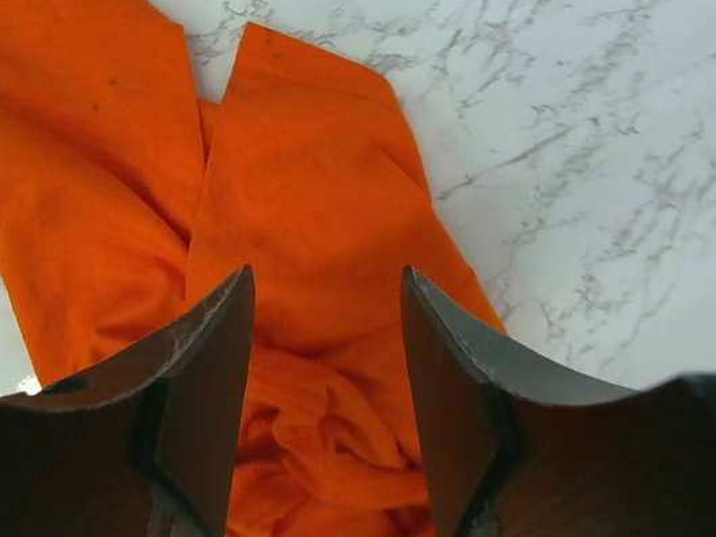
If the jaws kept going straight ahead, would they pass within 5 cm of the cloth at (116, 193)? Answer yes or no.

no

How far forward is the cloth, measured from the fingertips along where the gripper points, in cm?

7.0

